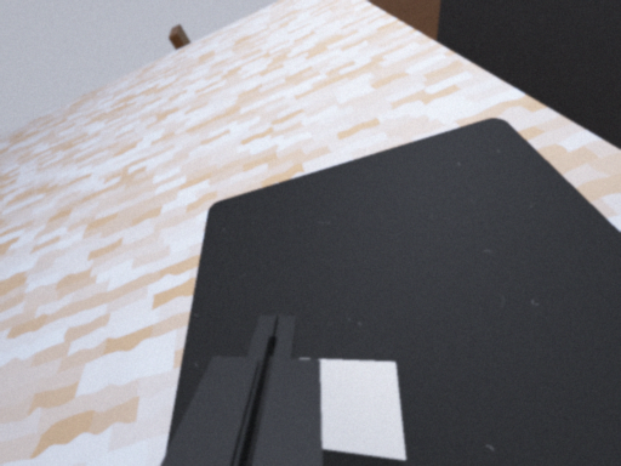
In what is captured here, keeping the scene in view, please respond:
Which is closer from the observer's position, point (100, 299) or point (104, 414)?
point (104, 414)

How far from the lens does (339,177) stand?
21.7 cm

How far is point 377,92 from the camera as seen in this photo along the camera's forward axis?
27.3 cm

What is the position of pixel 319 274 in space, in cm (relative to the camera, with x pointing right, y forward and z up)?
(0.6, 17.2, -2.9)

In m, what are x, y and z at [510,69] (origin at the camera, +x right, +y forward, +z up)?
(0.441, 0.552, 0.360)

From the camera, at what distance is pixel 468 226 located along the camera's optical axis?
0.160m

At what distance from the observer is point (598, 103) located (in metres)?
0.418

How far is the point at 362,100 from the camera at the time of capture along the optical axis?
274 millimetres

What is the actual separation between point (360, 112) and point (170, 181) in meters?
0.232

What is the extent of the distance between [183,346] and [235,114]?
0.293 m

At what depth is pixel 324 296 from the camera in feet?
0.532

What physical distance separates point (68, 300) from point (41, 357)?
0.049 m

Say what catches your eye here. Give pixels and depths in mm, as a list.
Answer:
- block (362, 408): 107 mm

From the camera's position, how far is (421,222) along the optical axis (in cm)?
17.1

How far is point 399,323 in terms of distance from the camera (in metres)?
0.141

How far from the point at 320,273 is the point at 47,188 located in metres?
0.480

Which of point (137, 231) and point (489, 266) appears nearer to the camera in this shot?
point (489, 266)

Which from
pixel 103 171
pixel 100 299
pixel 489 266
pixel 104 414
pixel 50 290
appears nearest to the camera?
pixel 489 266
